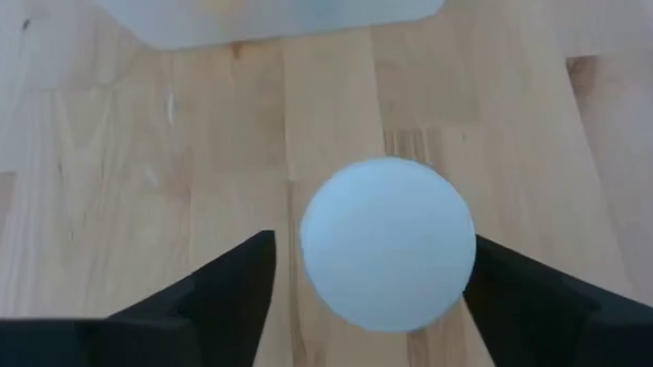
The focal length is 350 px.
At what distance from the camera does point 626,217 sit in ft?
0.474

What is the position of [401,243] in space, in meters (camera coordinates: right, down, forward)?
(0.019, 0.015, 0.087)

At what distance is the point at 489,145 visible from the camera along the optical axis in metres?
0.159

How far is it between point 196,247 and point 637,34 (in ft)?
0.779

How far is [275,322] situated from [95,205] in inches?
4.13

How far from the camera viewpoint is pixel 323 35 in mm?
185

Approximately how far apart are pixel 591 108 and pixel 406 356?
0.465 ft

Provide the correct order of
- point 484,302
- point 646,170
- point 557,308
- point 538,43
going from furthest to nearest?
point 538,43, point 646,170, point 484,302, point 557,308

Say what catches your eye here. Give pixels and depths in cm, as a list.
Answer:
- medicine bottle [386, 245]: 8.7 cm

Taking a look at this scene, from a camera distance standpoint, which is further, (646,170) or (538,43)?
(538,43)

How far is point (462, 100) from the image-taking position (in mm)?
167

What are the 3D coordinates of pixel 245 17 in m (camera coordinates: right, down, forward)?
(-0.043, -0.088, 0.186)

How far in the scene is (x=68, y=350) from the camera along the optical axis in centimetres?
3.7

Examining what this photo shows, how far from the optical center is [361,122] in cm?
16.8

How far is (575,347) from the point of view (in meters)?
0.059

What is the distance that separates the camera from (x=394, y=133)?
0.165 metres

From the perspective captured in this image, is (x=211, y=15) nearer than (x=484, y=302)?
No

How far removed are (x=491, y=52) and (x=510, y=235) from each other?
0.093 meters
